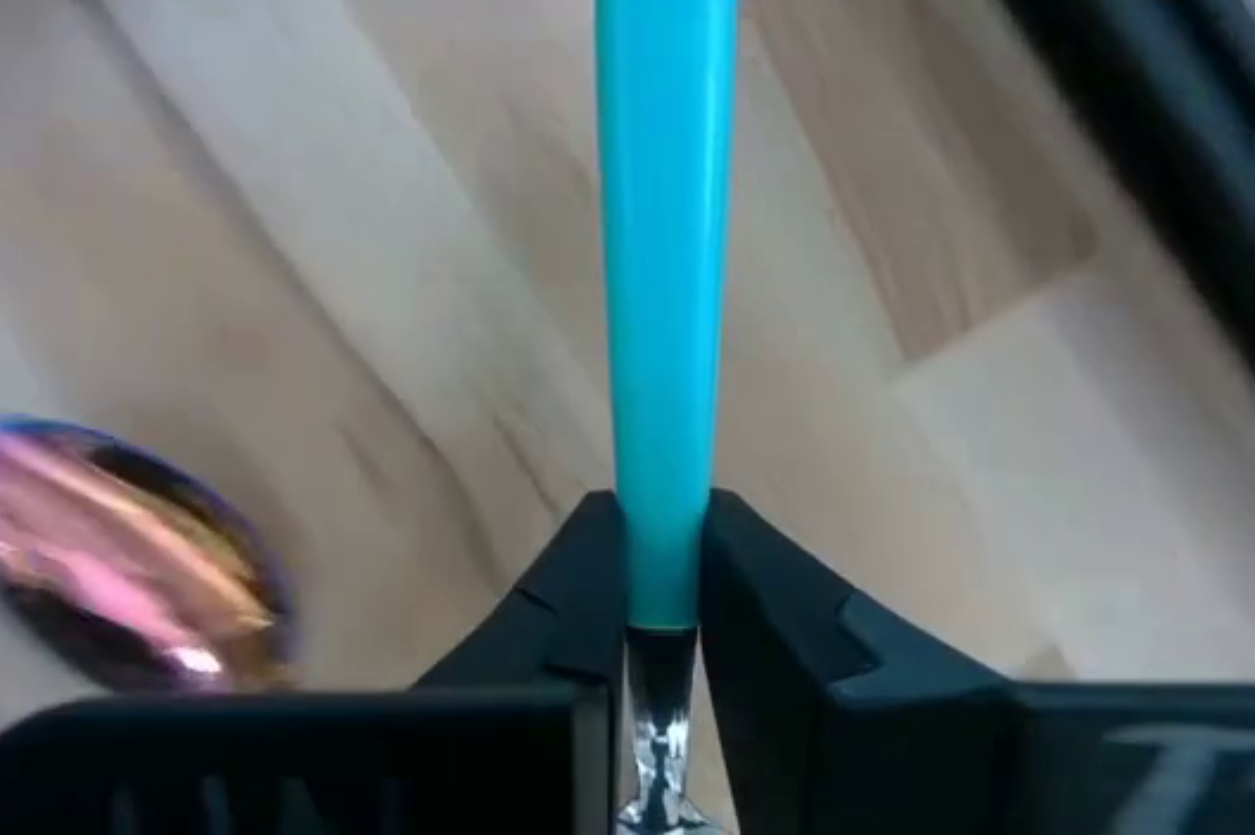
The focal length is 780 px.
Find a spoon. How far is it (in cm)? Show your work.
Pixel: (124, 563)
Opposite edges: (51, 649), (190, 478)
Size in the image = √((190 - 51)² + (649 - 478)²) = 220 px
True size ≈ 3.8 cm
Distance = focal length · true size / size in the image = 780 · 3.8 / 220 = 13.5 cm
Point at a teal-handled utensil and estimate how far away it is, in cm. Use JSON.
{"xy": [667, 20], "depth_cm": 7.3}
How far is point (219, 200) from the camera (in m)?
0.145
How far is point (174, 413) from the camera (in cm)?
14.5
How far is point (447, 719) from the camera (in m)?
0.034
